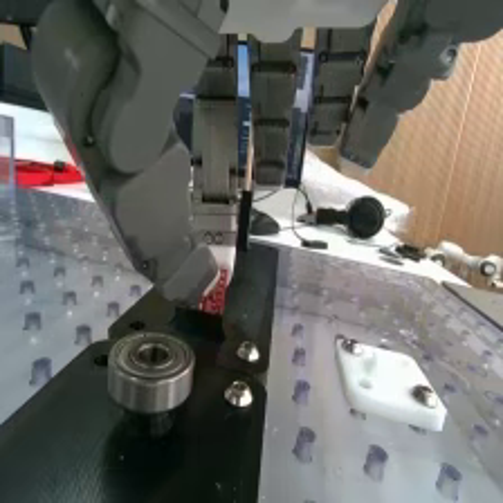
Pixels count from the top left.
Check whether the shiny metal bearing measures more than 0.4 inches from side to side. Return a boolean. -> True
In this picture, how far from the camera is the shiny metal bearing in inches? -> 3 inches
